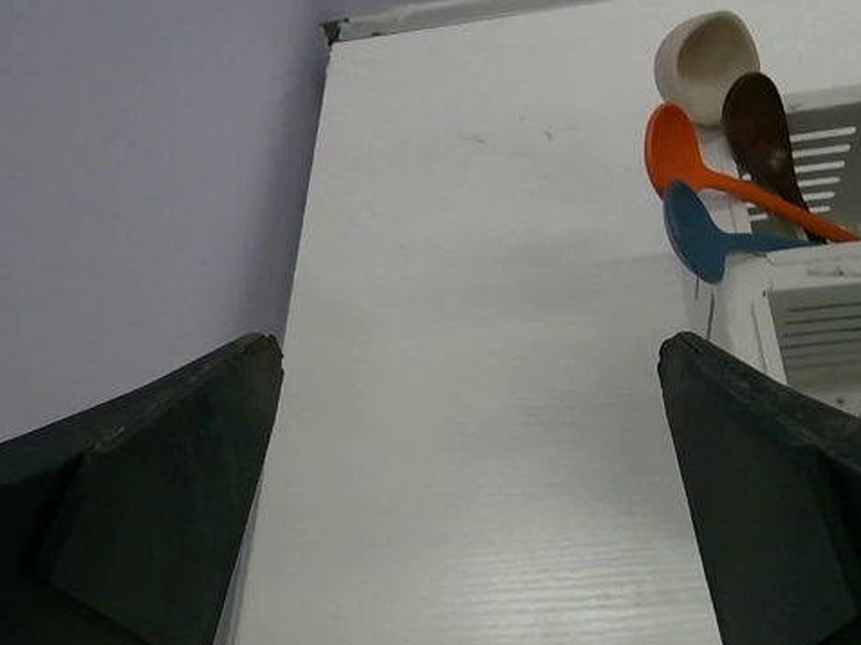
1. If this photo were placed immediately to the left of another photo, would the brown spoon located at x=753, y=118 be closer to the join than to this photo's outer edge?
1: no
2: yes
2
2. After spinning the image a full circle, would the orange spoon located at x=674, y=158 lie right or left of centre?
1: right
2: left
1
